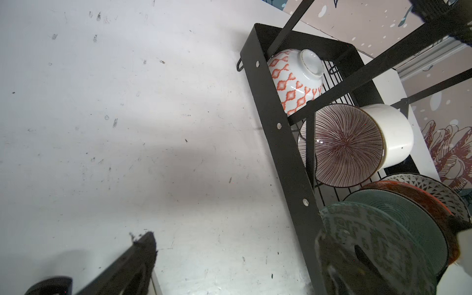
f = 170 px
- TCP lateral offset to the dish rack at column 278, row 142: right 6.0 cm
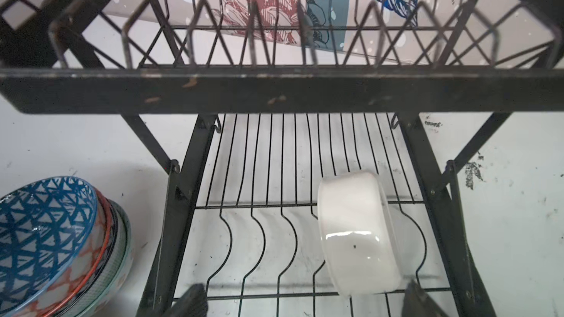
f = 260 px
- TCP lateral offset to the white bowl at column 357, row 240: right 4.3 cm
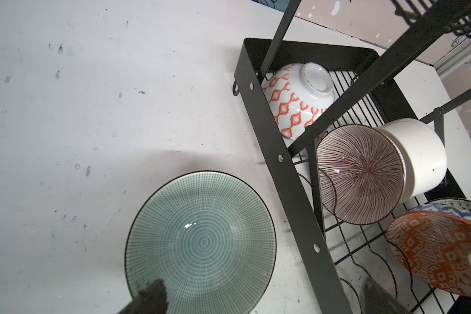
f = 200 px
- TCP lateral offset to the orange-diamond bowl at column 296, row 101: right 4.7 cm
